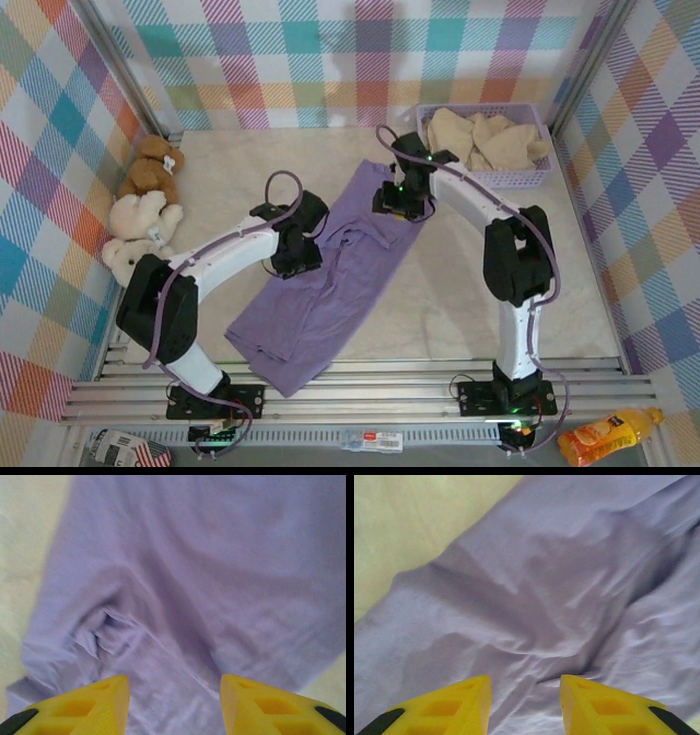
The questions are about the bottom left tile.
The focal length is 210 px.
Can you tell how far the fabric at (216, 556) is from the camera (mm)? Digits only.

154

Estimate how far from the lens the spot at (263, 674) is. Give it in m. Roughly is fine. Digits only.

0.16

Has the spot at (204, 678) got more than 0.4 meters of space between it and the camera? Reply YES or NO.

NO

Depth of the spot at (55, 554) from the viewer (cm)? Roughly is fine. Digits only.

21

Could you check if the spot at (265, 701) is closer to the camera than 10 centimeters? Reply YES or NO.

YES

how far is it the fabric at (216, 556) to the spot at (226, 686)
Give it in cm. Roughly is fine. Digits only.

10

